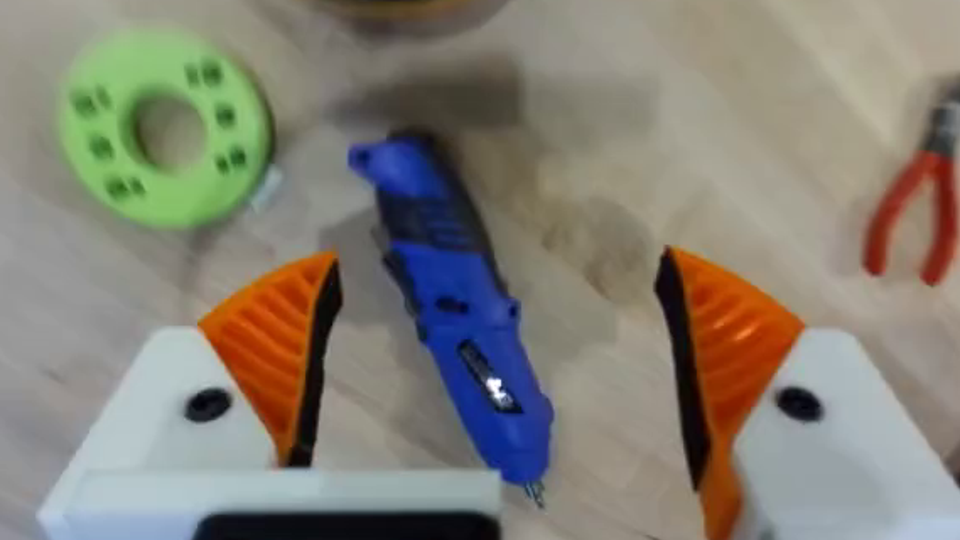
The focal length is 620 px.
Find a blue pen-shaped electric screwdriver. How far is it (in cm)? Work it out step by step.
Pixel: (437, 248)
Edges: (420, 338), (512, 297)
Apparent span = √((512 - 420)² + (338 - 297)²) = 101 px
Actual span ≈ 5.3 cm
Distance = focal length · actual span / apparent span = 620 · 5.3 / 101 = 32.5 cm
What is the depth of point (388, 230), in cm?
31.1
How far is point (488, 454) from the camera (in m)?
0.336
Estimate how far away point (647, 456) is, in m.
0.398
